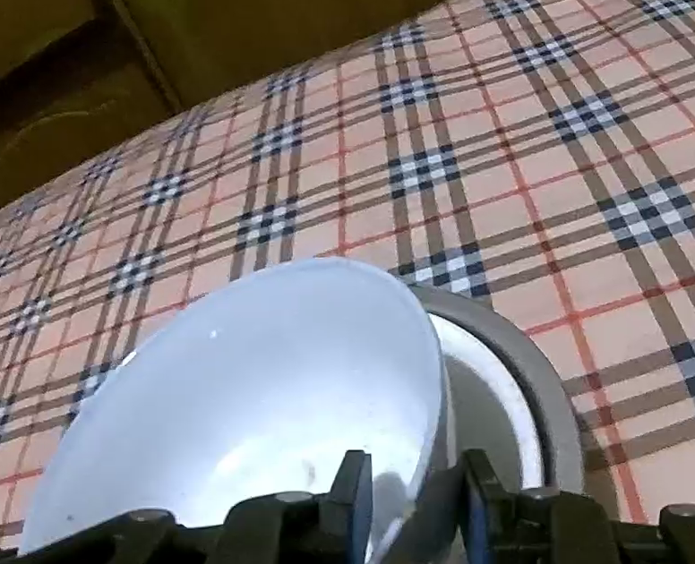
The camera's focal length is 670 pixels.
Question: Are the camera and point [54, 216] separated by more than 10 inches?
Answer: Yep

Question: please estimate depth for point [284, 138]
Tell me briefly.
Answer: Approximately 18.9 inches.

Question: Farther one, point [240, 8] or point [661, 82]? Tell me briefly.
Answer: Point [240, 8] is the farther one.

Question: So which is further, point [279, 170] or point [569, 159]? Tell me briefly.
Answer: That would be point [279, 170].

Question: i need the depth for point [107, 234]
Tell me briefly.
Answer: Somewhere near 19.2 inches.

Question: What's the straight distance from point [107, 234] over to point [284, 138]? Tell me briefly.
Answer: It's about 6.0 inches.

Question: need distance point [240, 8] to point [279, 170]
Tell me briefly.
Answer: That's roughly 13.3 inches.

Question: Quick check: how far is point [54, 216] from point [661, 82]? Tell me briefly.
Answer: I get 20.0 inches.

